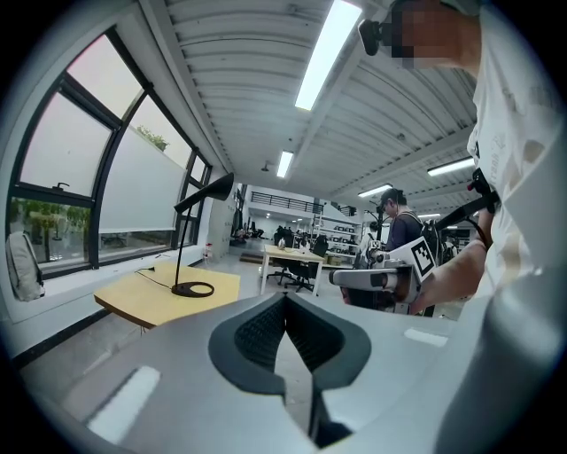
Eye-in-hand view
> Estimate the camera's range to pixel (314, 110).
Pixel (314, 110) is at a depth of 1.56 m.
> Given pixel (313, 205) and pixel (267, 107), return the one farther from the camera.
Comparing how far pixel (313, 205) and pixel (267, 107) are from the camera, the farther is pixel (313, 205).
> I'd like the distance from the camera to pixel (279, 282).
Looking through the camera, pixel (279, 282) is about 2.64 m away.
> From this vantage point, how far off is pixel (381, 156)?
The z-distance from the camera to pixel (381, 156) is 2.17 m.
> What's the depth of pixel (330, 254) in this frame?
The z-distance from the camera to pixel (330, 254) is 4.45 m.
> the depth at pixel (353, 229)?
In camera coordinates, pixel (353, 229) has a depth of 4.46 m.
